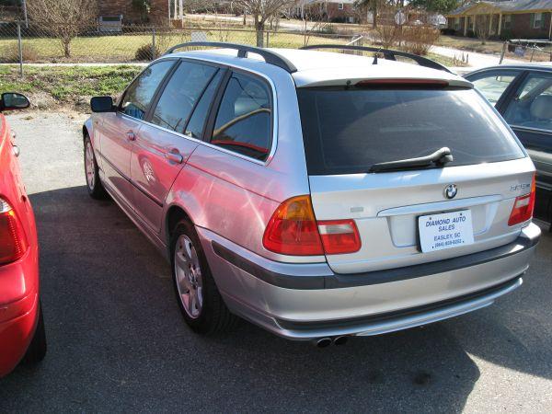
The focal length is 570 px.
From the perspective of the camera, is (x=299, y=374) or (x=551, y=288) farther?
(x=551, y=288)

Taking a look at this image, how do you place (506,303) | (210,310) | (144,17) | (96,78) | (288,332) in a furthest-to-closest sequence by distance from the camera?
(144,17) → (96,78) → (506,303) → (210,310) → (288,332)

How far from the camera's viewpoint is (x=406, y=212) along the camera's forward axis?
280 cm

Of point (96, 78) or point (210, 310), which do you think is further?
point (96, 78)

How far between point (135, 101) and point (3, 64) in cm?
1175

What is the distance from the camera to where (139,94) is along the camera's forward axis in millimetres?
4801

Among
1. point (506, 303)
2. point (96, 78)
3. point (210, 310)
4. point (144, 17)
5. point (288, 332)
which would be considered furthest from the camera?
point (144, 17)

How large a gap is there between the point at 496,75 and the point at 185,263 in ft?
13.2

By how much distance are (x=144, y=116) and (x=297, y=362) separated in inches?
89.5

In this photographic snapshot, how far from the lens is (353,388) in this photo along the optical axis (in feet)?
10.1

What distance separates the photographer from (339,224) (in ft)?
8.86

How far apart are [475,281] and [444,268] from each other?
0.91 ft

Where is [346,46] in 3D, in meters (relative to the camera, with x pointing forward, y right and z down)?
(3.78, 0.47, -1.06)

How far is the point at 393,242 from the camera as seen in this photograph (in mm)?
2803

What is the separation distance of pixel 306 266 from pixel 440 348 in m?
1.31

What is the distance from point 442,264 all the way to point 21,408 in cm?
222

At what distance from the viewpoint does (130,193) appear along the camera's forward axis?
4605 millimetres

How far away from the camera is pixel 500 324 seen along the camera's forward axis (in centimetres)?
383

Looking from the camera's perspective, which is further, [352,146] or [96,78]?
[96,78]

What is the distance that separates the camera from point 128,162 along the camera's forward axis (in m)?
4.56

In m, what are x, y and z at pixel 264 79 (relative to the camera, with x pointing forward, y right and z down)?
(3.17, -0.06, -0.71)

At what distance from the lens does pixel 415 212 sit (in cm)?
282

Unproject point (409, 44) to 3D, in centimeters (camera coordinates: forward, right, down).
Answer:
(2764, 649, -787)
